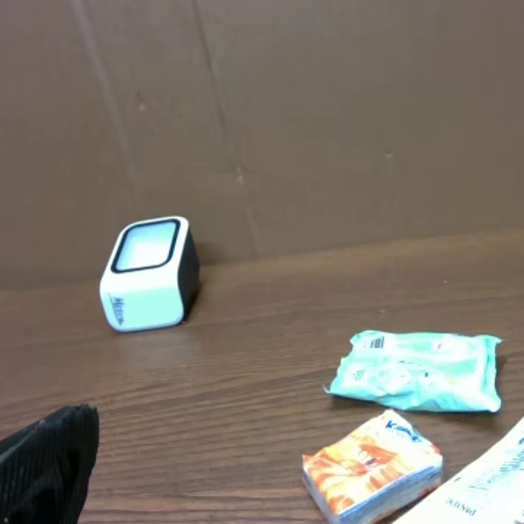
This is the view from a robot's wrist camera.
1. Is the teal packet to your left, gripper-wise?
a. Yes b. No
b. No
2. if the hand moves 140 mm straight ahead, does it still fall short of the teal packet
a. Yes b. No
a. Yes
